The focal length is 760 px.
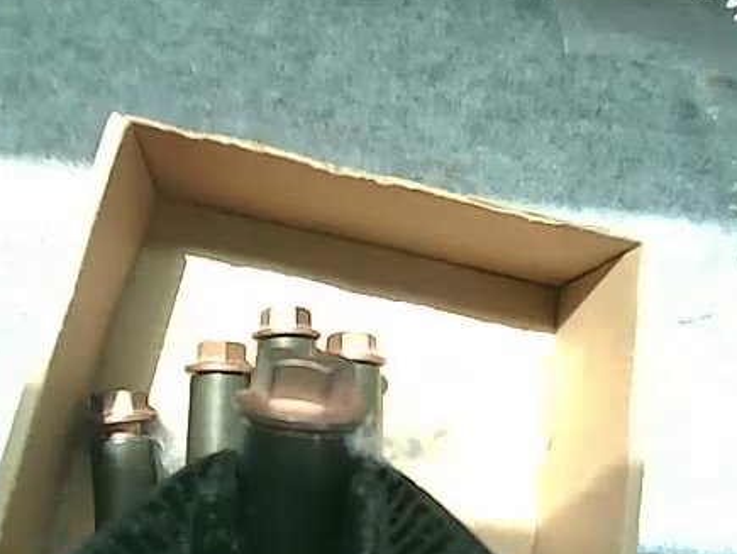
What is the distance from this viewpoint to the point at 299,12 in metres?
0.279

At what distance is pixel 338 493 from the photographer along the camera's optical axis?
114 mm

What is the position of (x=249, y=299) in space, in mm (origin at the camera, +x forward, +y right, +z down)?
(240, -38, 7)

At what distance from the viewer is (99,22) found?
26.2 centimetres

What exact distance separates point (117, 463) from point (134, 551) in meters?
0.113

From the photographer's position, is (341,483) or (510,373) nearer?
(341,483)

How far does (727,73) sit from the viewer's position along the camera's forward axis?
30.3 cm

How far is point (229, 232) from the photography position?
0.245 m

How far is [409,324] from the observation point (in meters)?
0.248

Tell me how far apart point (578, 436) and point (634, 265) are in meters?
0.052

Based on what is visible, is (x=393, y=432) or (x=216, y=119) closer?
(x=393, y=432)

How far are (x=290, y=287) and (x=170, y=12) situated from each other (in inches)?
4.20

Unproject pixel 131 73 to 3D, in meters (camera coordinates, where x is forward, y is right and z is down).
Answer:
(0.258, -0.080, -0.068)

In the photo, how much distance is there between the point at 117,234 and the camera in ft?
0.688

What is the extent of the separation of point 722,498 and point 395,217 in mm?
143

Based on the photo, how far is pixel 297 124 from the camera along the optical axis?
26.5 cm

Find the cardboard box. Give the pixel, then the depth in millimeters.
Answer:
(588, 431), 221 millimeters

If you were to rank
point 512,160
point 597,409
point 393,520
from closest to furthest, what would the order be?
point 393,520, point 597,409, point 512,160
